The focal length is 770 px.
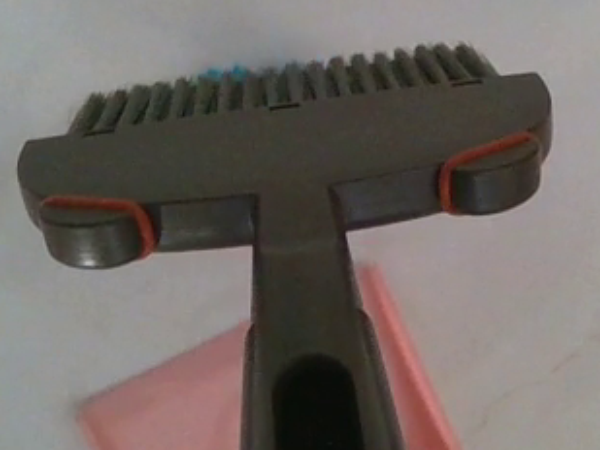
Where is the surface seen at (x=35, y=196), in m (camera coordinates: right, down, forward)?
(-0.065, -0.007, 0.193)

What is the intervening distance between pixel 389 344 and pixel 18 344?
16.7 cm

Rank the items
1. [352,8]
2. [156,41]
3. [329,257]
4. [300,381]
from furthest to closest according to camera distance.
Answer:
1. [352,8]
2. [156,41]
3. [329,257]
4. [300,381]

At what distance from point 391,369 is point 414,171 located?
21.1cm

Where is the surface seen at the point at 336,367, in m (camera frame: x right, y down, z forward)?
(0.005, 0.020, 0.109)

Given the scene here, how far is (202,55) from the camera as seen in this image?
12.69 inches

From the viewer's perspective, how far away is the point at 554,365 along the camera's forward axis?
409mm

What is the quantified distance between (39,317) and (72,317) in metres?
0.013

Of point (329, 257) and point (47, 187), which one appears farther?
point (47, 187)

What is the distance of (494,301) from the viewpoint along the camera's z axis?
15.35 inches

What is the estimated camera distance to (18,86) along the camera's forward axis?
29.8 centimetres

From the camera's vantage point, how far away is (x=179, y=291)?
330 mm

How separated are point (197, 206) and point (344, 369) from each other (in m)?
0.080

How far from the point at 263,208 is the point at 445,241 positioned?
0.228 meters

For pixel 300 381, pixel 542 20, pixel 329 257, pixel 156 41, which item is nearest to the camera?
pixel 300 381

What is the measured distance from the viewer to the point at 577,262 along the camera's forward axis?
40.8 centimetres

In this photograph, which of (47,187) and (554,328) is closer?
(47,187)

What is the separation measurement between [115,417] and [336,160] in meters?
0.191

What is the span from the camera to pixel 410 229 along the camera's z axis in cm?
36.7

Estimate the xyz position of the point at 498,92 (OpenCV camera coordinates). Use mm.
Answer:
(55, -37, 208)

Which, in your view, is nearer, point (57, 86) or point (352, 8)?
point (57, 86)

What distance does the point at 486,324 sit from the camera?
1.279ft

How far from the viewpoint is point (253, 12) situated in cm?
32.8
